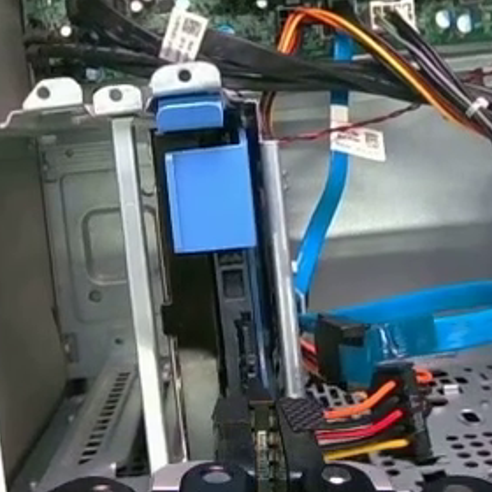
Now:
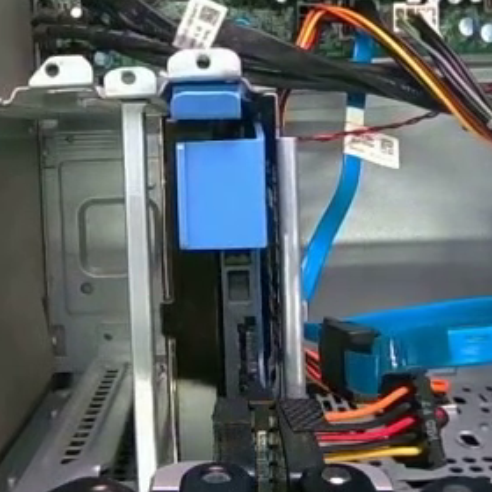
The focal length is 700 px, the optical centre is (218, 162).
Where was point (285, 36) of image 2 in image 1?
[268, 40]
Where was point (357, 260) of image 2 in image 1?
[351, 252]
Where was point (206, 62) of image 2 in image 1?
[187, 75]
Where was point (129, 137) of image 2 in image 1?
[120, 152]
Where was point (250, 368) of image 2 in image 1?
[249, 360]
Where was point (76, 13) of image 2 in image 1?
[65, 31]
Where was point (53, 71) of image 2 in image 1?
[45, 93]
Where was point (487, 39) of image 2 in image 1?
[464, 29]
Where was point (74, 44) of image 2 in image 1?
[66, 62]
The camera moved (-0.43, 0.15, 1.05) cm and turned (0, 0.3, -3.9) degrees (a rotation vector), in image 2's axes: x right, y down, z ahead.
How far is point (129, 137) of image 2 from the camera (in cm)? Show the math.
In image 1: (120, 152)
Lens distortion: small
Corrected for the turn = (120, 152) rotated by (0, -0.3, 3.9) degrees = (117, 145)
Disparity in x = 117 - 129 = -12 px
Pixels from centre = 117 - 218 = -101 px
Depth = (focal length * move right - pixels from centre * move ahead) / disparity = (700 * (-0.43) - (-101) * 1.05) / (-12) = (-301 - (-106.05)) / (-12) = -194.95 / (-12) = 16.2 cm
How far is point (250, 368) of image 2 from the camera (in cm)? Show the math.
In image 1: (249, 360)
Lens distortion: small
Corrected for the turn = (249, 360) rotated by (0, -0.3, 3.9) degrees = (232, 361)
Disparity in x = 232 - 250 = -18 px
Pixels from centre = 232 - 218 = 14 px
Depth = (focal length * move right - pixels from centre * move ahead) / disparity = (700 * (-0.43) - 14 * 1.05) / (-18) = (-301 - 14.7) / (-18) = -315.7 / (-18) = 17.5 cm
